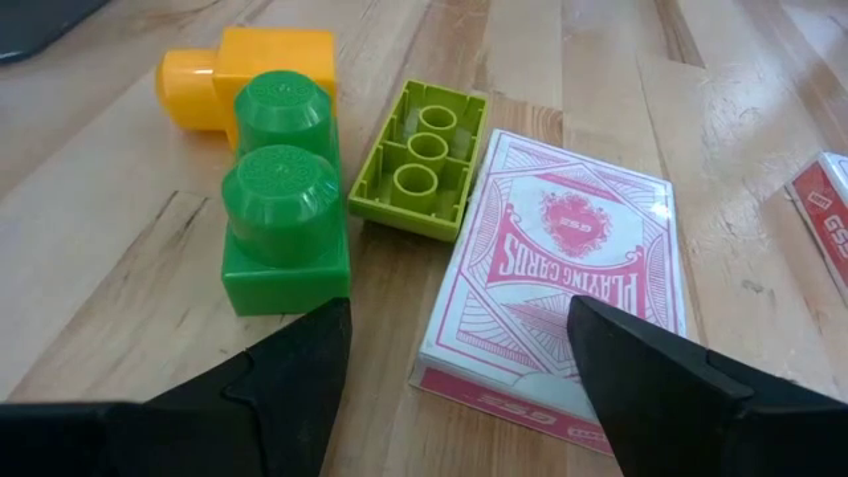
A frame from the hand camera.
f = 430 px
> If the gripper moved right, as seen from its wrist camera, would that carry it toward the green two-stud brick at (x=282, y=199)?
no
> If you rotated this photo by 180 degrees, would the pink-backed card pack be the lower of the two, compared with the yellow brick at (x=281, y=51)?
no
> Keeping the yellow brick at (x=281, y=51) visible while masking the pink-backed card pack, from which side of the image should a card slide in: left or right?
right
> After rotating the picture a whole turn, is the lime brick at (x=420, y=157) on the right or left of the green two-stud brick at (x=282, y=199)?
right
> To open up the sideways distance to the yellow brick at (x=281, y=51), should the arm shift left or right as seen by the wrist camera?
right
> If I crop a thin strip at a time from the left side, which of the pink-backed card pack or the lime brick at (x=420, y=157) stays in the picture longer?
the pink-backed card pack
